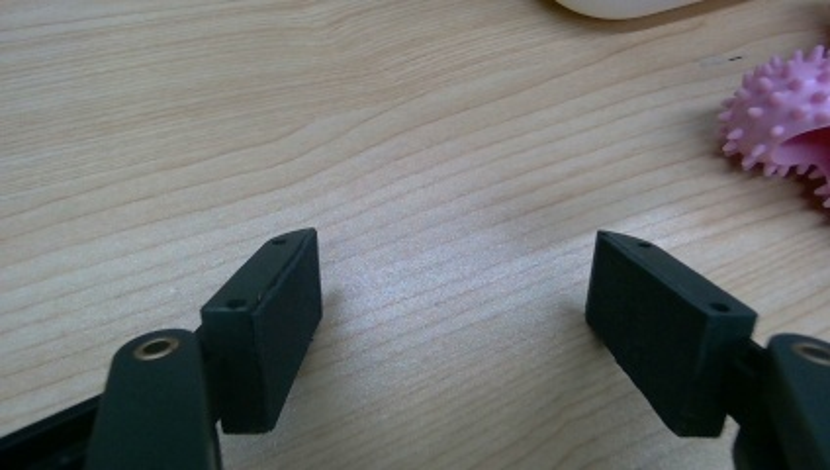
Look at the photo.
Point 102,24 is 0 in above the table.
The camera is 4 in above the table.
